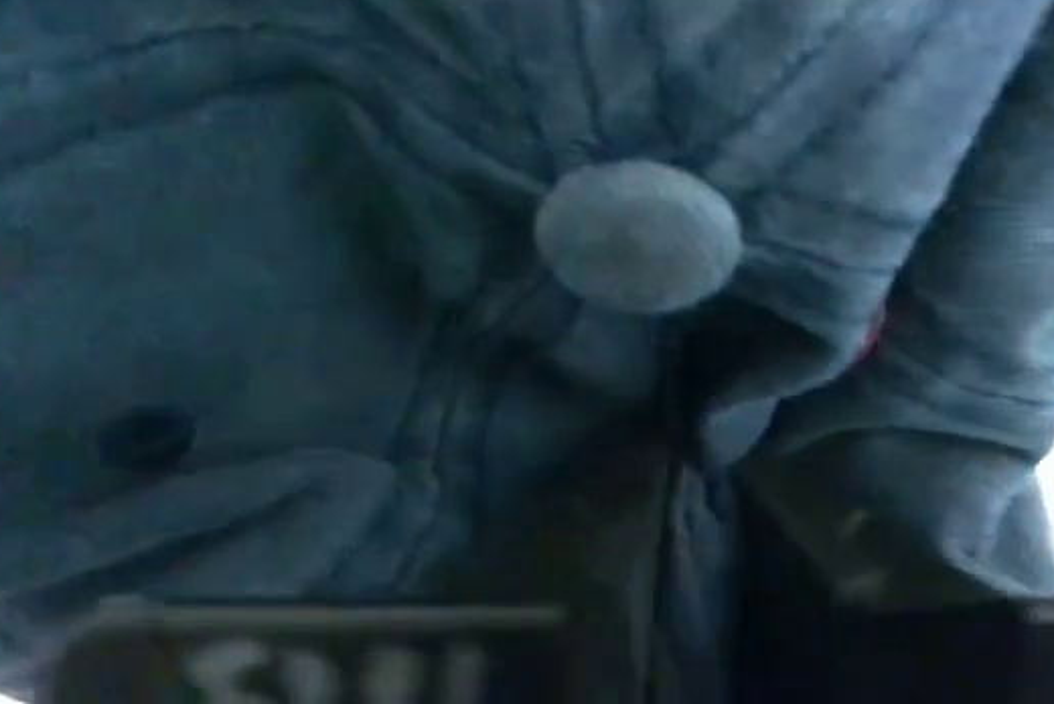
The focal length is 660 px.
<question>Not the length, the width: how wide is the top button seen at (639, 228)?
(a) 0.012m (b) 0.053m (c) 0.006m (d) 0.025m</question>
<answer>(d)</answer>
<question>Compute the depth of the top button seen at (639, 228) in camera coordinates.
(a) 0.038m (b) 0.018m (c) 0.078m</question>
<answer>(c)</answer>
